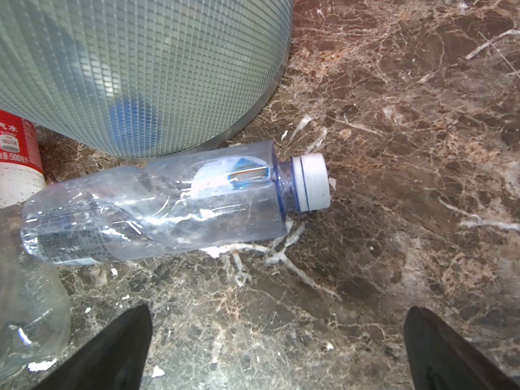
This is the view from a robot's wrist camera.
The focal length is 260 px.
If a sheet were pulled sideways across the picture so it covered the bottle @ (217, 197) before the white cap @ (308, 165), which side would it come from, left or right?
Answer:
left
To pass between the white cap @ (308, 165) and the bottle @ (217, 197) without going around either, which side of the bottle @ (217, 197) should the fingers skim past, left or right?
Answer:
right
